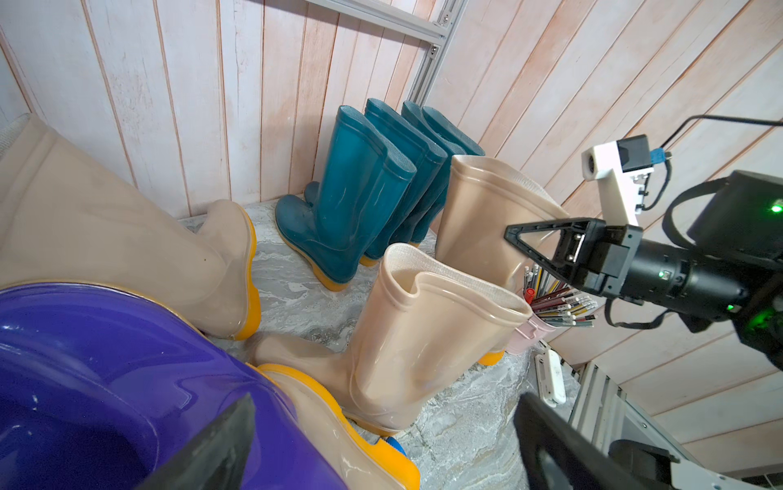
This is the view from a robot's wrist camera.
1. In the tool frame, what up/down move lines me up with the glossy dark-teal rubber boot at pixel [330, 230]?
The TCP, moving up or down in the end effector's frame to center on the glossy dark-teal rubber boot at pixel [330, 230], needs to go 9.6 centimeters down.
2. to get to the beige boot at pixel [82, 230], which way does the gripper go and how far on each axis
Estimate: 24.7 centimeters to the left, 0.1 centimeters up and 14.5 centimeters forward.
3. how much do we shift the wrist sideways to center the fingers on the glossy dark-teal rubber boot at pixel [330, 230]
Roughly 9.3 centimeters to the left.
